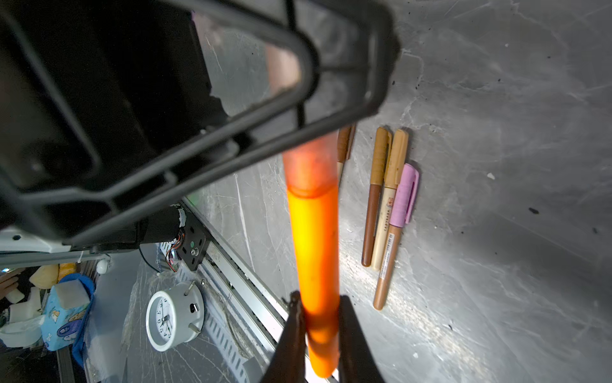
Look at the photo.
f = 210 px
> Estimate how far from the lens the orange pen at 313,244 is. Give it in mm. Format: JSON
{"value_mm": 68}
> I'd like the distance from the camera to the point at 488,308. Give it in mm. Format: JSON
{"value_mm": 175}
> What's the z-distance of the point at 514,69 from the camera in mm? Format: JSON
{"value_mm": 183}
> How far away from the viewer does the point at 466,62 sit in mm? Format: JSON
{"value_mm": 203}
